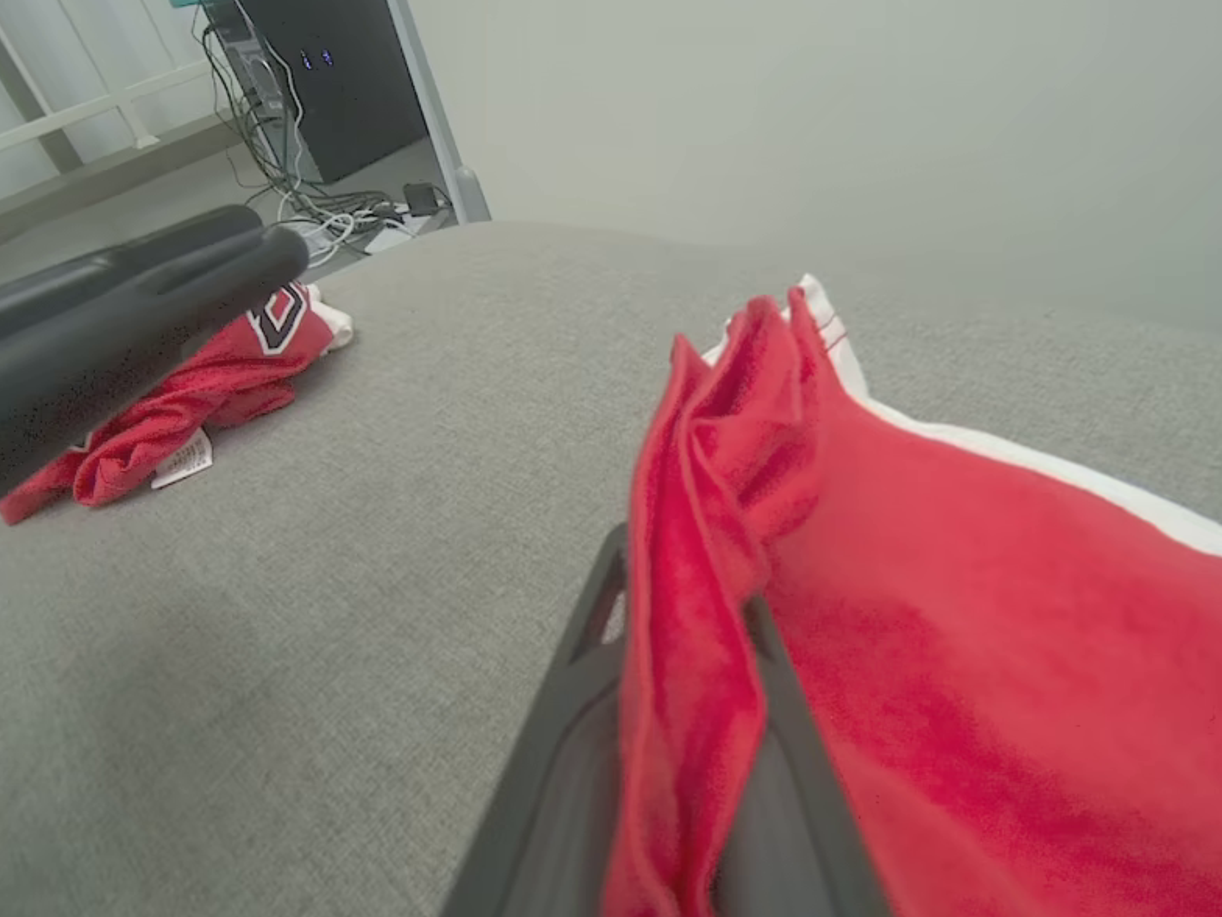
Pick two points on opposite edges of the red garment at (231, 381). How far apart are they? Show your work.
Physical size ≈ 12.6 cm
Endpoints: (70, 491), (323, 319)
Size in the image = sqrt((323 - 70)^2 + (491 - 319)^2) = 306 px
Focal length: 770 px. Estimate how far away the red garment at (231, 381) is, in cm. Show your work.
Depth = focal length * physical size / size in the image = 770 * 12.6 / 306 = 31.7 cm
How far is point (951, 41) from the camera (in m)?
0.567
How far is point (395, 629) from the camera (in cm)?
22.8
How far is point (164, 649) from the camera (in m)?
0.246
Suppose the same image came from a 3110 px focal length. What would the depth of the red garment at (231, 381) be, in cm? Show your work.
Depth = focal length * physical size / size in the image = 3110 * 12.6 / 306 = 128.1 cm
